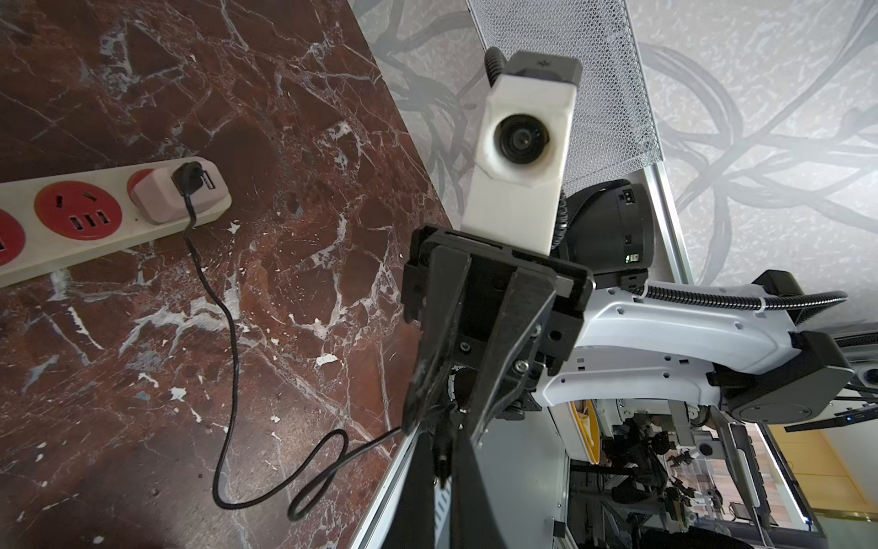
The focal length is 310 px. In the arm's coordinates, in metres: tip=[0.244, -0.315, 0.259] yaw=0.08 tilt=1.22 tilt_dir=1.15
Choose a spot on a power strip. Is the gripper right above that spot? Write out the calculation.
Power strip: pixel (109, 228)
Going straight down, the gripper lands at: (169, 450)
Error right in the image ≈ -0.084 m
Error up in the image ≈ 0.123 m
Image right, in the arm's axes = (cos(yaw), sin(yaw)) = (cos(0.08), sin(0.08)) = (0.997, 0.080)
Image up, in the arm's axes = (-sin(yaw), cos(yaw)) = (-0.080, 0.997)
Move = error right · image right + error up · image up = -0.084 · (0.997, 0.080) + 0.123 · (-0.080, 0.997) = (-0.094, 0.116) m
Target = tip + move = (0.244, -0.315) + (-0.094, 0.116) = (0.150, -0.199) m
Length of the move = √((-0.094)² + 0.116²) = 0.149 m
Lined up (within 0.02 m)? 0.149 ≥ 0.02, so no
